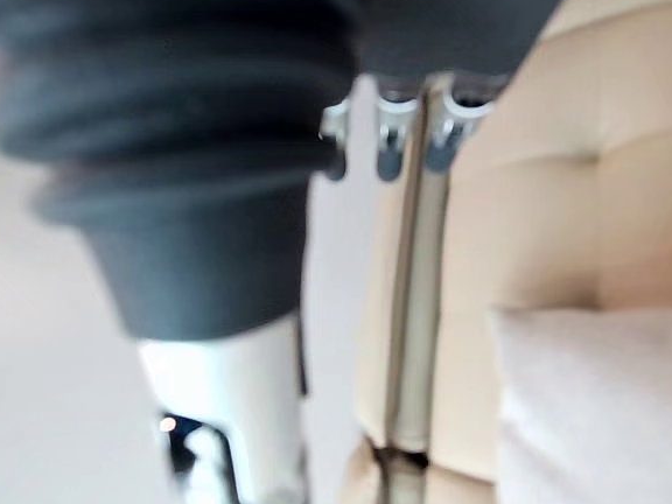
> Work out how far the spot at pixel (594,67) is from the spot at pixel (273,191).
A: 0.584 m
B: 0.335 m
A
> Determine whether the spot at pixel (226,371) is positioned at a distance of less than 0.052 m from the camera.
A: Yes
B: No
B
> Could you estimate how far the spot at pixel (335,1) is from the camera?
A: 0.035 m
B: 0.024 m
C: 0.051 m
C
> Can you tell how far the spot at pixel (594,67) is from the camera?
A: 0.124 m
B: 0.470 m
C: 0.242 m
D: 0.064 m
B
